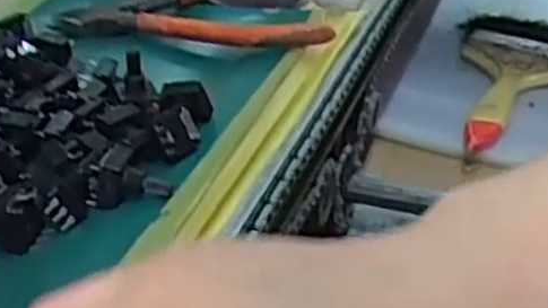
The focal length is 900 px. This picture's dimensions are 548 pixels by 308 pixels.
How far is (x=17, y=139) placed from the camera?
1.203 ft

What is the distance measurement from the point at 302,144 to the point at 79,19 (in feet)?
0.55

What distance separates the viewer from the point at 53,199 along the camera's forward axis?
1.053ft

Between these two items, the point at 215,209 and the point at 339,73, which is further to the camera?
the point at 339,73

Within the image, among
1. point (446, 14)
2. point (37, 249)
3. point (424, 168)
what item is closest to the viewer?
point (37, 249)

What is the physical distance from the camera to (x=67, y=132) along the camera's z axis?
36.3cm

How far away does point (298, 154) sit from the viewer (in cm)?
40.1

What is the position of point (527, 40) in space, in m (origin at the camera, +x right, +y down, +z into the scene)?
(0.204, -0.092, 0.718)

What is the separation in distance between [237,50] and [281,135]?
0.08m

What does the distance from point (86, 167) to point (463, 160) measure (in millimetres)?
321

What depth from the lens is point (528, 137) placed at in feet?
2.00

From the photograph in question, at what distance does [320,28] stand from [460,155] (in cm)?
18.7

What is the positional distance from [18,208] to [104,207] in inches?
1.19

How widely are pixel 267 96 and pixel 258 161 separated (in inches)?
1.92

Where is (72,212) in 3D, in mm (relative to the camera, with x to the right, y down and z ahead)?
(-72, 21, 329)

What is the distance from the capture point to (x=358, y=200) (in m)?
0.51

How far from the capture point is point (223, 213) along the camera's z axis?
13.43 inches

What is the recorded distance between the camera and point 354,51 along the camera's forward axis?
19.29 inches

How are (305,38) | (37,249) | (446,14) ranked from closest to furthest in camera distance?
(37,249)
(305,38)
(446,14)

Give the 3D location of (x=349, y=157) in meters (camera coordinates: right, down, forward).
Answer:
(0.044, 0.002, 0.519)

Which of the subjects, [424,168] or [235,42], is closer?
[235,42]

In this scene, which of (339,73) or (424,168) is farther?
(424,168)

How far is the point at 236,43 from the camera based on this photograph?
1.521ft
